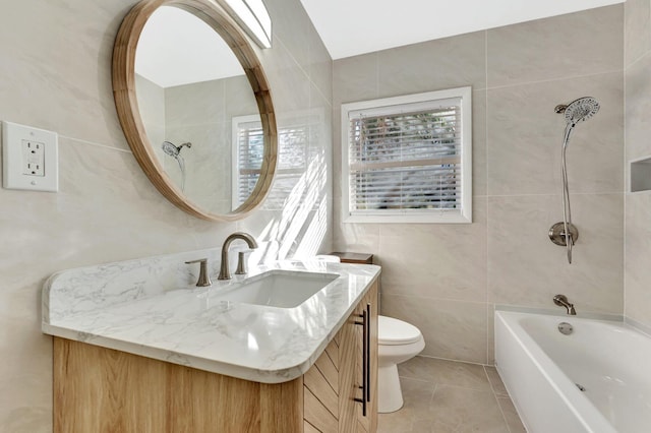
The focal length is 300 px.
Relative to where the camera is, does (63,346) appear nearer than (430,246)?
Yes

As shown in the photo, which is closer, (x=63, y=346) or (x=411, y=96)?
(x=63, y=346)

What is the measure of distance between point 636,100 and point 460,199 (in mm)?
1098

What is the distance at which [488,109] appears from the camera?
6.91 feet

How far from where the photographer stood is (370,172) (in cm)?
243

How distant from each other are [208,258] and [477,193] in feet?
6.15

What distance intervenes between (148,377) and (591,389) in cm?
216

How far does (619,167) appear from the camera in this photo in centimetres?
185

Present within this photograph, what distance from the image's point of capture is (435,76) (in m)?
2.24

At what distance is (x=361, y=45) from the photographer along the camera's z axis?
2.32 m

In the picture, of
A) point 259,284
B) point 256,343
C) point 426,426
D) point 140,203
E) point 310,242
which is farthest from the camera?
point 310,242

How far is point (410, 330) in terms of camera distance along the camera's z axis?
5.73 ft

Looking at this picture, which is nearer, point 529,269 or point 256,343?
point 256,343

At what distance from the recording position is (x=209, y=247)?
111 centimetres

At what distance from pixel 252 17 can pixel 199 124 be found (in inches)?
24.1

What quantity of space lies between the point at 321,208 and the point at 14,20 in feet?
5.79

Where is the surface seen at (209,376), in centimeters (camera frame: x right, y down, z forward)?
(-20, 28, 52)

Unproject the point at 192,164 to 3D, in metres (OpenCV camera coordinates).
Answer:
(-0.45, -0.18, 1.01)

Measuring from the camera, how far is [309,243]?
1.99 meters

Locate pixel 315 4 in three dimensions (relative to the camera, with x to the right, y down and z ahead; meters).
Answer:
(-0.06, -1.36, 1.91)

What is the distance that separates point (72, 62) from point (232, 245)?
74cm

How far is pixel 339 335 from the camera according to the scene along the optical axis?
73 centimetres

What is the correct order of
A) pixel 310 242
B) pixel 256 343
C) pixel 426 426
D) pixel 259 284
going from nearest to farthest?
pixel 256 343, pixel 259 284, pixel 426 426, pixel 310 242
